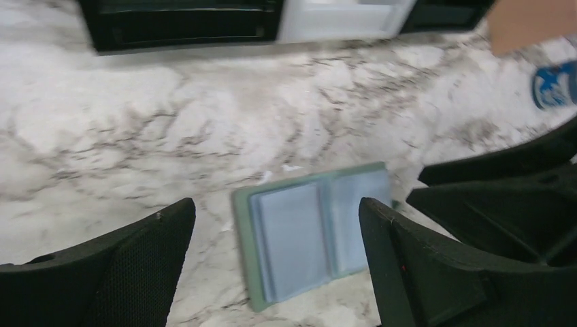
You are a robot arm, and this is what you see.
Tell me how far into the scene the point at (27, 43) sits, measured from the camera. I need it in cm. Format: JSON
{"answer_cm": 18}

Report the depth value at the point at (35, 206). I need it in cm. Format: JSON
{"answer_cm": 18}

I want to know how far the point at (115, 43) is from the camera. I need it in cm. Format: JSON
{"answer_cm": 17}

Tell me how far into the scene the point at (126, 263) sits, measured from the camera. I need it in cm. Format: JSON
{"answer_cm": 9}

